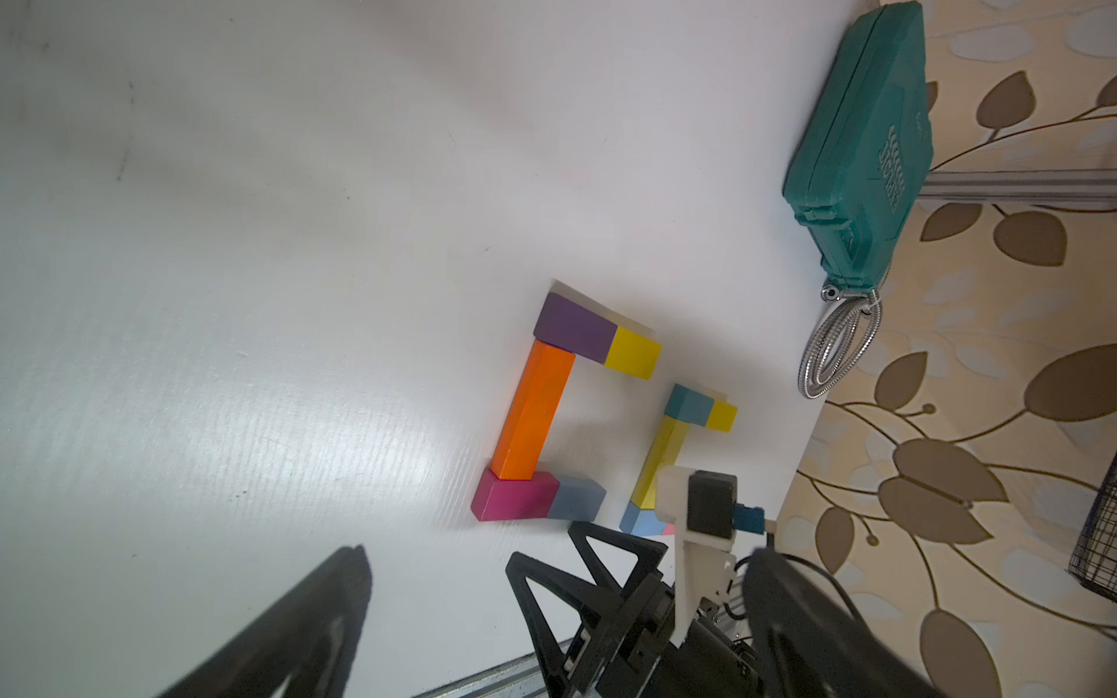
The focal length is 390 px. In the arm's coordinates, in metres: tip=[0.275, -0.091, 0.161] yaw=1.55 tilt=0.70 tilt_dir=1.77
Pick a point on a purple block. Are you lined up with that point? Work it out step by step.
Purple block: pixel (574, 327)
Going straight down, the gripper lands at: (376, 377)
Offset right in the image ≈ 0.121 m
Offset up in the image ≈ 0.008 m
Image right, in the arm's axes = (cos(yaw), sin(yaw)) = (cos(1.55), sin(1.55)) = (0.021, 1.000)
Image up, in the arm's axes = (-sin(yaw), cos(yaw)) = (-1.000, 0.021)
Move = offset right · image right + offset up · image up = 0.121 · (0.021, 1.000) + 0.008 · (-1.000, 0.021) = (-0.005, 0.121) m
New position = tip + move = (0.275, -0.091) + (-0.005, 0.121) = (0.270, 0.030) m
Length of the move = √((-0.005)² + 0.121²) = 0.121 m
Lined up (within 0.02 m)? 0.121 ≥ 0.02, so no
